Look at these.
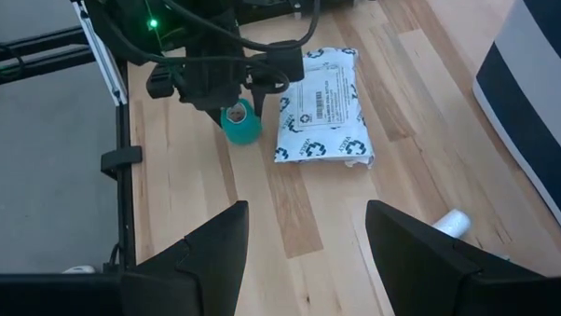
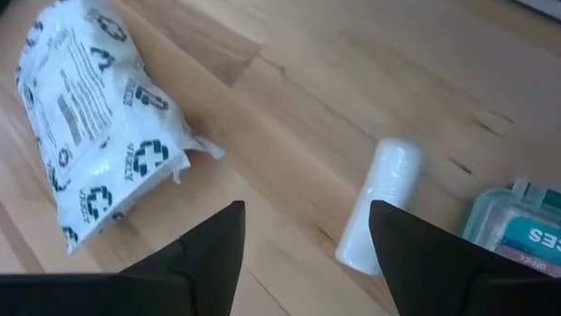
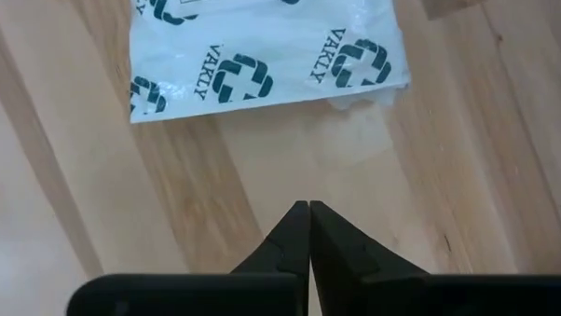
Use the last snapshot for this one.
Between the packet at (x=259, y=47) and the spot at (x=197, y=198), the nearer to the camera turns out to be the packet at (x=259, y=47).
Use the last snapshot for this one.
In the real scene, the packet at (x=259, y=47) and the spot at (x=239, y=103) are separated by 23 mm, point to point.
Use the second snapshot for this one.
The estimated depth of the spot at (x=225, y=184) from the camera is 219 mm.
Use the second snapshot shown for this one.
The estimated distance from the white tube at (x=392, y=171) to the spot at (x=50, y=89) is 245 mm.
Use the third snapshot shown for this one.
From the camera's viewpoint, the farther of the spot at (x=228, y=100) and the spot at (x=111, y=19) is the spot at (x=111, y=19).
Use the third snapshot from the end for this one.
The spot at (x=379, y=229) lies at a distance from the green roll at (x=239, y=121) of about 316 mm.
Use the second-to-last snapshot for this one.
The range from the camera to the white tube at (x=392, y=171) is 164 mm.
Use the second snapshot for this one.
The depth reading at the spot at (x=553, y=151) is 164 mm.
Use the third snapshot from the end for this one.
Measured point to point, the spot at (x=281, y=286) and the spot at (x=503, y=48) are 382 mm apart.
